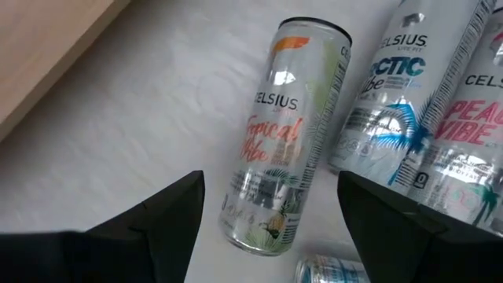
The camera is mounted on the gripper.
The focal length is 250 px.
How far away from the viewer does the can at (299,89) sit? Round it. About 17 cm.
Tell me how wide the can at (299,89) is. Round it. About 6 cm.
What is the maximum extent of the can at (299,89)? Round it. About 17 cm.
